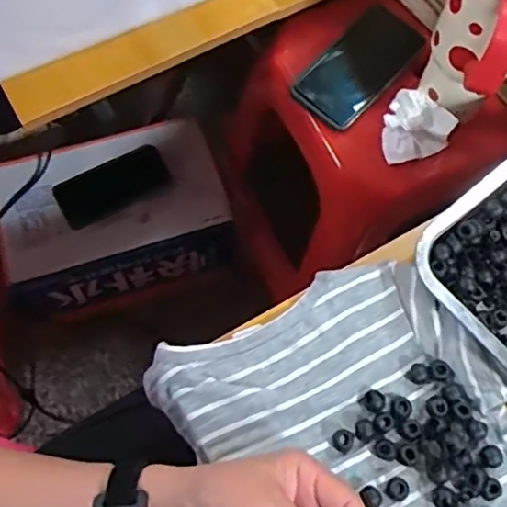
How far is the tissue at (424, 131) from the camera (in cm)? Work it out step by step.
Opposite edges: (383, 122), (458, 122)
Actual size ≈ 7.7 cm
Size in the image = 458 - 383 = 75 px
Focal length ≈ 620 px
Distance from the camera = focal length · actual size / size in the image = 620 · 7.7 / 75 = 63.7 cm
